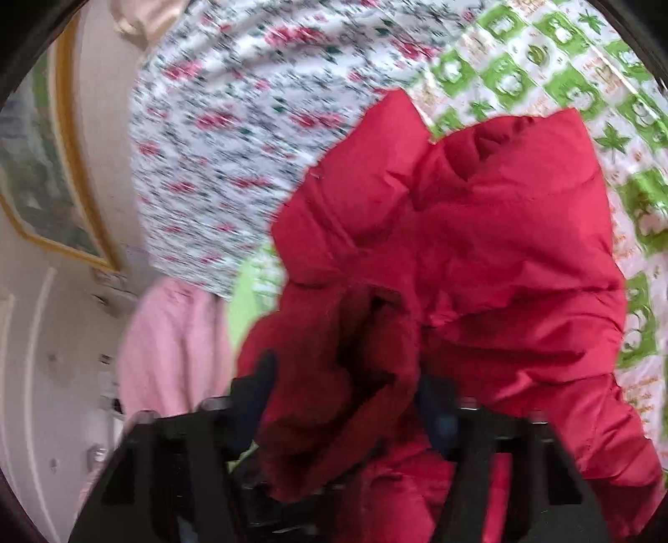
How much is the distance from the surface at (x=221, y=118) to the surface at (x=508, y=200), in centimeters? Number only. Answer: 31.3
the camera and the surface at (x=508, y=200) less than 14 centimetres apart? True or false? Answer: true
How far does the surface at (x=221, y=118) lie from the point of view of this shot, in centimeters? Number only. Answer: 24.2
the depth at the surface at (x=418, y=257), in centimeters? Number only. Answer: 13.6
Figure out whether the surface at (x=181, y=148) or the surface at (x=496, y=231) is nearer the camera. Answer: surface at (x=496, y=231)
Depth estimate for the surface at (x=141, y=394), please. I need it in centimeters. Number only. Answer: 54.5
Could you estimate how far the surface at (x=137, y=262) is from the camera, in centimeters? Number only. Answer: 105.9
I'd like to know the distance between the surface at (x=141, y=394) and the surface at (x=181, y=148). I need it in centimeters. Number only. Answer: 68.6
